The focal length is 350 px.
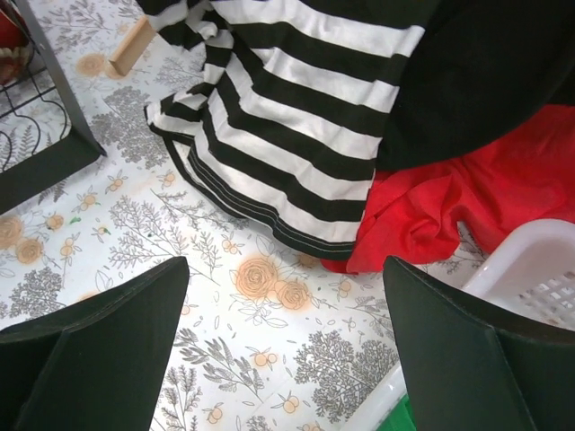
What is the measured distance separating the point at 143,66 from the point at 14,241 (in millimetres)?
261

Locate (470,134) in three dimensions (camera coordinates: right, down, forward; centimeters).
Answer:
(12.6, -5.9, 24.2)

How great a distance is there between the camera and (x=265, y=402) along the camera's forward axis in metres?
0.317

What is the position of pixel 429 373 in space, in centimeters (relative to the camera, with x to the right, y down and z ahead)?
(4.1, 4.4, 10.0)

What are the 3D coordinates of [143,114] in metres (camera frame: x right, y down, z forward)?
(-0.178, -0.129, 0.432)

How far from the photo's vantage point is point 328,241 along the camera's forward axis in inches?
11.79

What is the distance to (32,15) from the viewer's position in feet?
1.531

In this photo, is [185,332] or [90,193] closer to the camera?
[185,332]

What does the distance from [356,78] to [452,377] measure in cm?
22.5

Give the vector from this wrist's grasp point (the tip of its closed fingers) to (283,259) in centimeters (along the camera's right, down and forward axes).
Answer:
(-0.3, 2.1, 21.1)

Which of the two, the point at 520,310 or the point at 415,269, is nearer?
the point at 415,269

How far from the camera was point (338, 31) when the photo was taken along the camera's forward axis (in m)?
0.253

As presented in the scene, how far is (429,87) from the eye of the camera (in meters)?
0.231

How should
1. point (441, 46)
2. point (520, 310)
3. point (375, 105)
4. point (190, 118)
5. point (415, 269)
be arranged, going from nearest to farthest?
1. point (415, 269)
2. point (441, 46)
3. point (375, 105)
4. point (520, 310)
5. point (190, 118)

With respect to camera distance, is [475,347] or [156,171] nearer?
[475,347]

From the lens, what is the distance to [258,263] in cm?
36.0

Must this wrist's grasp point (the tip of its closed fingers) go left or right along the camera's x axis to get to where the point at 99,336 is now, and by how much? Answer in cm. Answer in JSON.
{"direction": "left", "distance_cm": 4.2}

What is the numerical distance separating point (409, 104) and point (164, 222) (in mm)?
271

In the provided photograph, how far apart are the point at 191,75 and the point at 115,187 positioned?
17.1cm

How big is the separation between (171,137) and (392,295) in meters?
0.348

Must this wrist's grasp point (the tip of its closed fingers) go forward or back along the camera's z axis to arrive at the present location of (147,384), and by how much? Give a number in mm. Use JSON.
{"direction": "back", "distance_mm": 43}

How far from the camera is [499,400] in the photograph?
0.221ft

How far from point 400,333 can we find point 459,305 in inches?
1.63

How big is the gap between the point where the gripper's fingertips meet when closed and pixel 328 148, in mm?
159

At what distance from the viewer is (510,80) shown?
21.1cm

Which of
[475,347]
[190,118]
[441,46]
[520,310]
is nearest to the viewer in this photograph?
[475,347]

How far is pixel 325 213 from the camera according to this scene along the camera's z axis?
0.954ft
